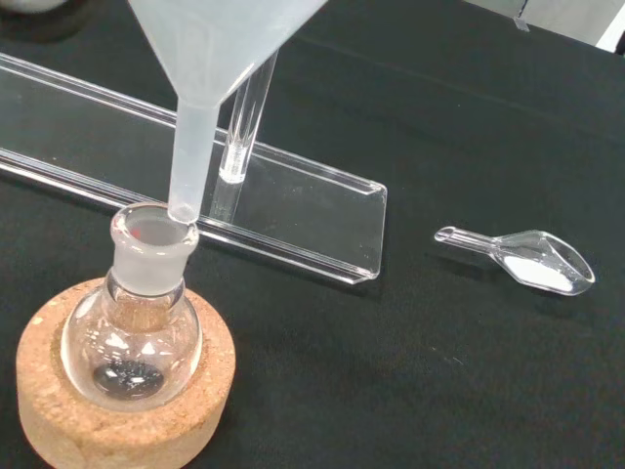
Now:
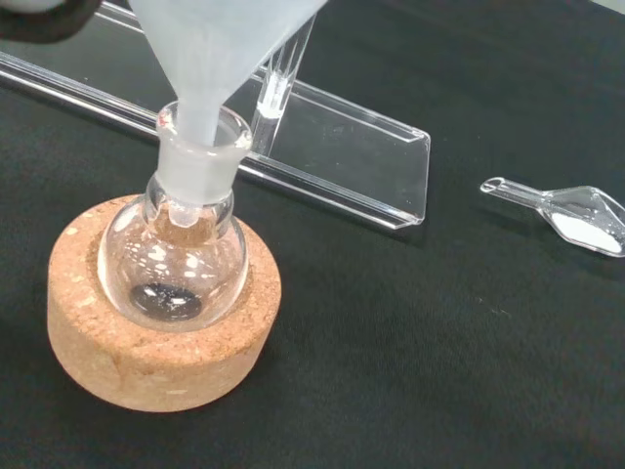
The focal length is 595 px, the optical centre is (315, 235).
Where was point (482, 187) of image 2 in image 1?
[436, 236]
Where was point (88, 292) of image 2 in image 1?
[52, 380]
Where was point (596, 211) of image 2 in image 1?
[544, 254]
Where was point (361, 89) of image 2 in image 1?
[322, 144]
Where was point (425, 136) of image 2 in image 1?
[382, 188]
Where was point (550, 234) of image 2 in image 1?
[503, 276]
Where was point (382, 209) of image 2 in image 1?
[339, 266]
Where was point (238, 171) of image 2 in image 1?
[200, 240]
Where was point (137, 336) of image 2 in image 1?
[97, 420]
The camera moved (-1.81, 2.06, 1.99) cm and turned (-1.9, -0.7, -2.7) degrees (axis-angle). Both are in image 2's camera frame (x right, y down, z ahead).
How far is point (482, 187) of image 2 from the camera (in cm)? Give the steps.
Same point in image 1: (436, 236)
Lens distortion: small
Corrected for the turn = (436, 236) rotated by (1.9, 0.7, 2.7) degrees = (444, 222)
Shift in x = 444 - 482 = -38 px
Pixels from centre = 444 - 315 = 129 px
Depth = (focal length * move right - pixels from centre * move ahead) / shift = (595 * (-1.81) - 129 * 1.99) / (-38) = (-1076.95 - 256.71) / (-38) = -1333.66 / (-38) = 35.1 cm
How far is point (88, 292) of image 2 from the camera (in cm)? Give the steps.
Same point in image 1: (52, 380)
Lens distortion: small
Corrected for the turn = (52, 380) rotated by (1.9, 0.7, 2.7) degrees = (56, 346)
Shift in y = 346 - 292 = 54 px
Pixels from centre = 346 - 235 = 111 px
Depth = (focal length * move down - pixels from centre * move ahead) / shift = (595 * 2.06 - 111 * 1.99) / 54 = (1225.7 - 220.89) / 54 = 1004.81 / 54 = 18.6 cm
